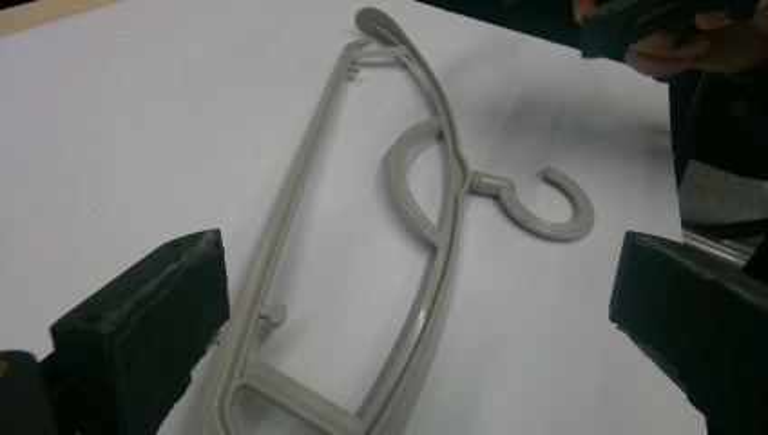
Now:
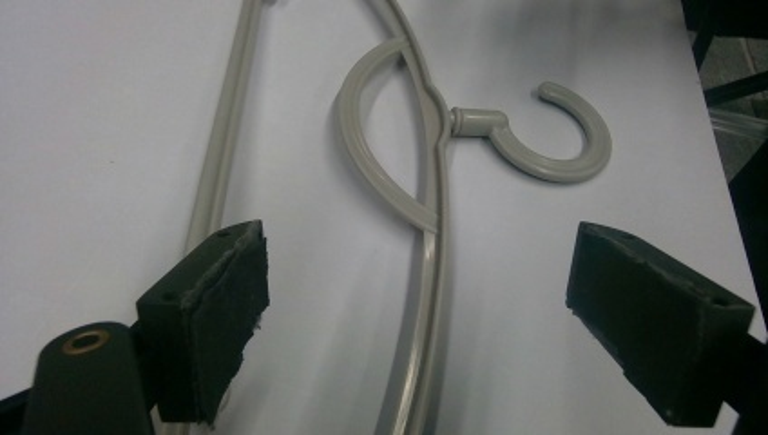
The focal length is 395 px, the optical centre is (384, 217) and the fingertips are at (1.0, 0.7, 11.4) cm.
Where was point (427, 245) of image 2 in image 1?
[438, 258]
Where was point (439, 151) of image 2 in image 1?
[458, 198]
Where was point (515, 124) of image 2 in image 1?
[520, 192]
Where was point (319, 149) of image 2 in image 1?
[370, 183]
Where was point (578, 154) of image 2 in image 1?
[568, 221]
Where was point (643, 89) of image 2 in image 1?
[627, 184]
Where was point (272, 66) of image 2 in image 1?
[344, 122]
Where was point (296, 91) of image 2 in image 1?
[359, 141]
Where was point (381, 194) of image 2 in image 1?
[410, 219]
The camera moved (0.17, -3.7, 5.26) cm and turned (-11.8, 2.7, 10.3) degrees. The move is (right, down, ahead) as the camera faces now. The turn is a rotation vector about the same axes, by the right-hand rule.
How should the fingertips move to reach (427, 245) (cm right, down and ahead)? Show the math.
Match in image 1: (438, 258)
Lens distortion: small
Without the rotation = (438, 258) rotated by (11.8, -2.7, -10.3) degrees = (418, 168)
Shift in y = 168 − 245 = -77 px
Pixels from centre = 168 − 217 = -49 px
Depth = (focal length × move down − pixels from centre × move ahead) / shift = (395 × (-3.7) − (-49) × 5.26) / (-77) = (-1461.5 − (-257.74)) / (-77) = -1203.76 / (-77) = 15.6 cm
Right of the camera = (x − centre x) × depth / focal length = (427 − 384) × 15.6 / 395 = 1.7 cm
Down from the camera = (y − centre y) × depth / focal length = (245 − 217) × 15.6 / 395 = 1.1 cm
Offset = (right, down, depth) − fingertips = (1.7, 1.1, 15.6) − (1.0, 0.7, 11.4) = (0.7, 0.4, 4.2) cm
Between the fingers? no
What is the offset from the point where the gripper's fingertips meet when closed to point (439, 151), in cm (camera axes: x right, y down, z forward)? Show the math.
Match in image 1: (458, 198)
Lens distortion: small
Without the rotation = (458, 198) rotated by (11.8, -2.7, -10.3) degrees = (429, 104)
Shift in y = 104 − 151 = -47 px
Pixels from centre = 104 − 217 = -113 px
Depth = (focal length × move down − pixels from centre × move ahead) / shift = (395 × (-3.7) − (-113) × 5.26) / (-47) = (-1461.5 − (-594.38)) / (-47) = -867.12 / (-47) = 18.4 cm
Right of the camera = (x − centre x) × depth / focal length = (439 − 384) × 18.4 / 395 = 2.6 cm
Down from the camera = (y − centre y) × depth / focal length = (151 − 217) × 18.4 / 395 = -3.1 cm
Offset = (right, down, depth) − fingertips = (2.6, -3.1, 18.4) − (1.0, 0.7, 11.4) = (1.6, -3.8, 7.0) cm
Between the fingers? no
